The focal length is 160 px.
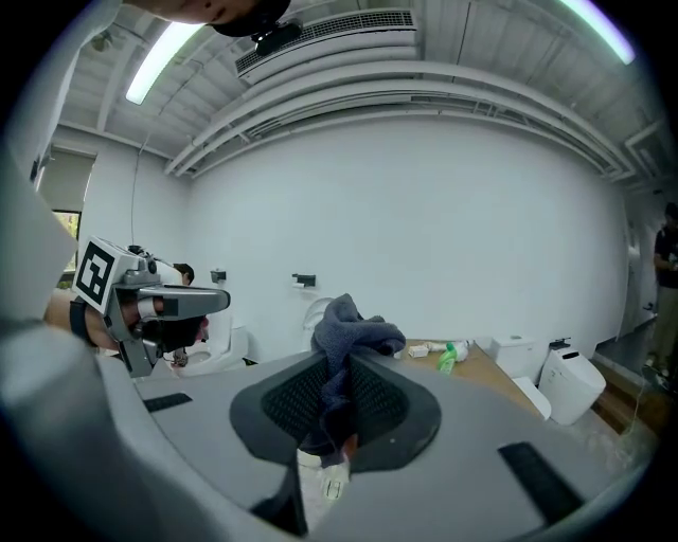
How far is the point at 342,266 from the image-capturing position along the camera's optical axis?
119.5 centimetres

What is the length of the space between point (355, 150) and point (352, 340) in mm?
1456

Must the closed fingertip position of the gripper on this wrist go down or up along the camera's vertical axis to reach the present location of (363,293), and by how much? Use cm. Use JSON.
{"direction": "down", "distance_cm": 11.1}

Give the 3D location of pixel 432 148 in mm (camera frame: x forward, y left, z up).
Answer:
(963, -717, 958)

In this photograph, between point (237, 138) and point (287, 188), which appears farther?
point (237, 138)

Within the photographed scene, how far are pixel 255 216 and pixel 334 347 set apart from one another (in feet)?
5.38

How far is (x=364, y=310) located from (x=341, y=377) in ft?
3.63

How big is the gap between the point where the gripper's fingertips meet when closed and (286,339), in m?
1.46

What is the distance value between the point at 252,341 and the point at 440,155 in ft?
7.90

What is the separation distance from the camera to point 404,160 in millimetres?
1030

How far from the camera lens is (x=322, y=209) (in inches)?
47.88

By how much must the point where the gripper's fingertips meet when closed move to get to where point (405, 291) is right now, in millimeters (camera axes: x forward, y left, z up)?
(976, -464, -90)

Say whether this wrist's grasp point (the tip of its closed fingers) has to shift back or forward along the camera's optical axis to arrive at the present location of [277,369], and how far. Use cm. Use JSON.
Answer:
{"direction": "back", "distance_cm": 3.5}

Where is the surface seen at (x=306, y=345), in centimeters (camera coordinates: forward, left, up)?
(99.0, 22.4, -49.0)

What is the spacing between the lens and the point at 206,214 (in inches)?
64.41

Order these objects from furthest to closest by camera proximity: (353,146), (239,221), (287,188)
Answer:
(239,221) > (287,188) > (353,146)

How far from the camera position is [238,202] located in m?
1.46

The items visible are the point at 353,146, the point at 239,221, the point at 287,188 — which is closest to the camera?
the point at 353,146

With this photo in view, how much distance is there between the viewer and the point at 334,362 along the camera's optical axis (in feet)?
0.32

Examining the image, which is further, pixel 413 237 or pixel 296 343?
pixel 296 343

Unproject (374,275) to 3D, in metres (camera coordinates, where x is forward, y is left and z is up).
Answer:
(1.136, -0.244, -0.031)

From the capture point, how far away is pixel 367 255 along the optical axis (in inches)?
45.00

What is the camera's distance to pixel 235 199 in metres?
1.47

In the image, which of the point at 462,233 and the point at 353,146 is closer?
the point at 462,233

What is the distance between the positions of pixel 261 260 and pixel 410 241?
1279mm

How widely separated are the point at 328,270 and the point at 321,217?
0.42 m

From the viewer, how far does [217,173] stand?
1574 mm
